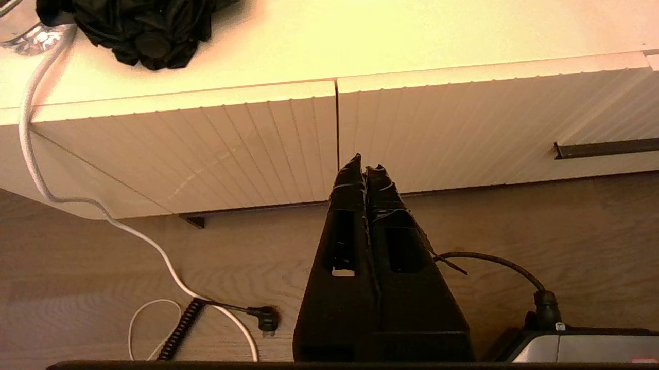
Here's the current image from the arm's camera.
| farther item, the point at (139,182) vs the point at (449,213) | the point at (449,213) |
| camera depth of the point at (265,190) | 56.1 centimeters |
| farthest of the point at (235,67) and the point at (176,316) | the point at (176,316) |
| distance from the point at (449,213) to the point at (176,316) | 64.5 centimeters |
